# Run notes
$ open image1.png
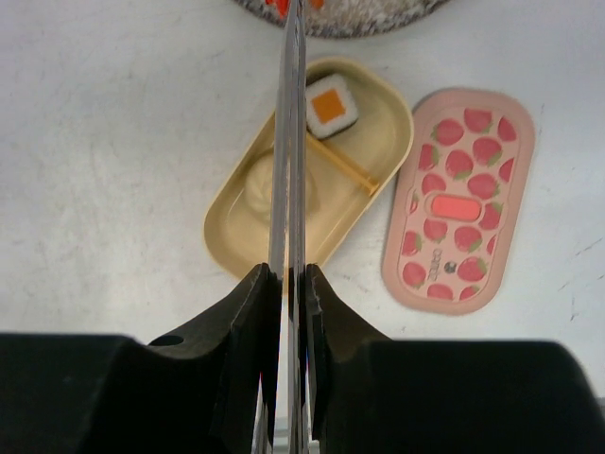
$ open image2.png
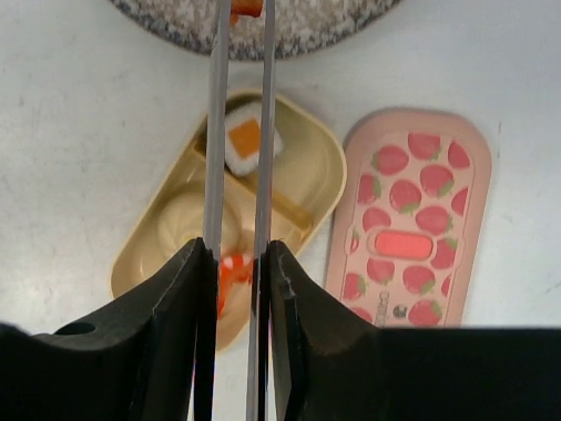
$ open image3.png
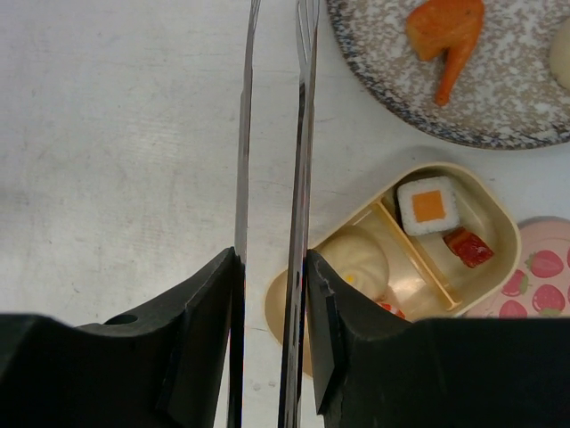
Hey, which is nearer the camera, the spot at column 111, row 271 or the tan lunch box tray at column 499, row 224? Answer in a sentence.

The closer one is the tan lunch box tray at column 499, row 224.

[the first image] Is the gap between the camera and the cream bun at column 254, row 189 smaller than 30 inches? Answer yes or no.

yes

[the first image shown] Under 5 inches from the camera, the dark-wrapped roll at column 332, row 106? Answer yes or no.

no

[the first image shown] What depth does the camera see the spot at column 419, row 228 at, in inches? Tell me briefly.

Somewhere near 12 inches.

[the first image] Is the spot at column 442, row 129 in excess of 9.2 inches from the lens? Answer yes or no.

yes

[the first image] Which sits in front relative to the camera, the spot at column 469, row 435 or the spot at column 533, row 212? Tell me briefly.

The spot at column 469, row 435.

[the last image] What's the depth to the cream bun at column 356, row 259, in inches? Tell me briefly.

10 inches from the camera.

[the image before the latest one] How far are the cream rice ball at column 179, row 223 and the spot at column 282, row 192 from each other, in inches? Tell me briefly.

~3 inches

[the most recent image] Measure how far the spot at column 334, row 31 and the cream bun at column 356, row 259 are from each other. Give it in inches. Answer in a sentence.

I'd say 7 inches.

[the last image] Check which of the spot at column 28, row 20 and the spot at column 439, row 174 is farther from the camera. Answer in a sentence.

The spot at column 28, row 20 is the farther one.

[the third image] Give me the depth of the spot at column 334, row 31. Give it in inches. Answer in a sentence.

It's 10 inches away.

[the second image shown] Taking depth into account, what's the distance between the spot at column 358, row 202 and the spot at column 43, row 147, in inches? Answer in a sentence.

It's about 9 inches.

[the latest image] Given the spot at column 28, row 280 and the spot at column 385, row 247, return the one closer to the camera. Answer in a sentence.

That's the spot at column 385, row 247.

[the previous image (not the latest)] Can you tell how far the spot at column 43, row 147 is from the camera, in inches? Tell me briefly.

About 13 inches.

